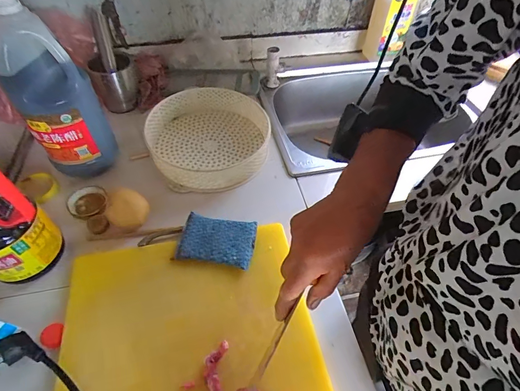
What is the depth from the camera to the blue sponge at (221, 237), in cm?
50.3
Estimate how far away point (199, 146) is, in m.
0.614
